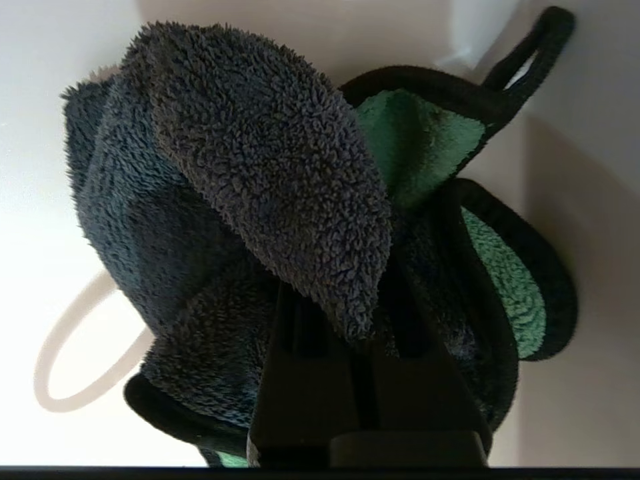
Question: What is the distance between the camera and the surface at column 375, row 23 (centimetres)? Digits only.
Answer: 13.3

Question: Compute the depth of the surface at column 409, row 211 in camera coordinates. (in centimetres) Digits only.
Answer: 13.9

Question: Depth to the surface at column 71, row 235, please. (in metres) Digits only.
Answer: 0.147

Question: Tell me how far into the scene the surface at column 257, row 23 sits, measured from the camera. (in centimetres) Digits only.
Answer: 13.0

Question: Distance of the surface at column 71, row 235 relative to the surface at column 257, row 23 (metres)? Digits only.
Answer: 0.095

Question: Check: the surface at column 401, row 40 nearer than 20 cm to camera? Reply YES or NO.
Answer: YES

